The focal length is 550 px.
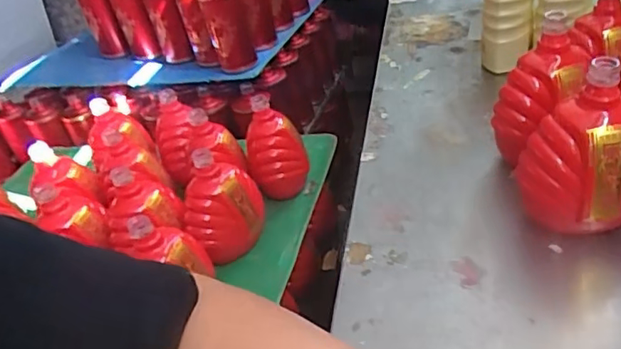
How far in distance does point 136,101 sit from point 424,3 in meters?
0.655

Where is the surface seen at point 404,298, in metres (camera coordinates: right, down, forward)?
(0.086, 0.112, 0.493)

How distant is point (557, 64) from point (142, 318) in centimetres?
48.4

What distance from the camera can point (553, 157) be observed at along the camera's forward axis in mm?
500

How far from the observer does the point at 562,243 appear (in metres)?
0.517

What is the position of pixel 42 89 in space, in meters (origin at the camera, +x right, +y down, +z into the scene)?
(-0.595, -0.192, 1.362)

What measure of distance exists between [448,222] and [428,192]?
5.9 centimetres

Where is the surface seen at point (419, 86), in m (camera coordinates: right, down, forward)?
(0.171, -0.137, 0.846)

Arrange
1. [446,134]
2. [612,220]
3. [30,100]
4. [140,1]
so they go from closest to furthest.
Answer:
[612,220] → [446,134] → [140,1] → [30,100]

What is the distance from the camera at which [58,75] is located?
54.28 inches

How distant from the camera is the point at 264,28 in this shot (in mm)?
1265

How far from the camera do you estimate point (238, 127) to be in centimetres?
116.5

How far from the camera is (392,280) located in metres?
0.520

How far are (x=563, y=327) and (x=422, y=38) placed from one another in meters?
0.662

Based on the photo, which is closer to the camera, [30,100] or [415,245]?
[415,245]

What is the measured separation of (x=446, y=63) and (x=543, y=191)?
0.455m

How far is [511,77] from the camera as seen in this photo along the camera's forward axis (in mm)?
600

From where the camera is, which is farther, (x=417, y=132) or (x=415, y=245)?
(x=417, y=132)

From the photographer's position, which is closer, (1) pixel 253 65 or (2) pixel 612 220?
(2) pixel 612 220

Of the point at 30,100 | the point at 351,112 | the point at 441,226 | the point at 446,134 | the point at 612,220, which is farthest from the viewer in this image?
the point at 351,112

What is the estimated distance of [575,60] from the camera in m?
0.562

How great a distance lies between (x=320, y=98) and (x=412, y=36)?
20.33 inches

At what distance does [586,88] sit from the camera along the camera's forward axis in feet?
1.505
